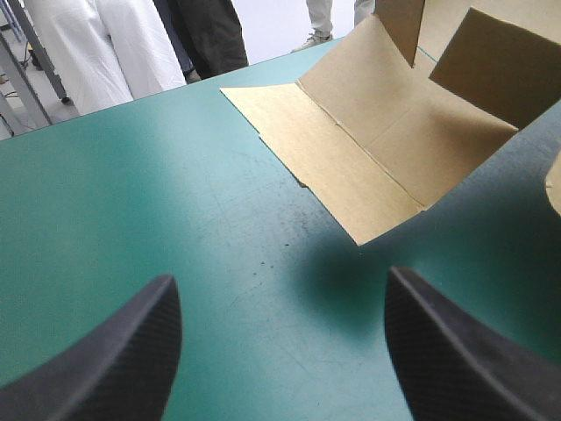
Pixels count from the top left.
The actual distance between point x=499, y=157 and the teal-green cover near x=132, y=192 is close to 40.6 cm.
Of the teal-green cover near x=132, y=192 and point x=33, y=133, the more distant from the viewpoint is point x=33, y=133.
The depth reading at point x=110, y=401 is 7.5 cm.
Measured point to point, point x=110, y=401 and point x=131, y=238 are 39.8 cm apart.
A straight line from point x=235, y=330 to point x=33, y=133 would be 51.8 cm long.
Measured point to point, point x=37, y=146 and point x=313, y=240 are 46.6 cm apart.
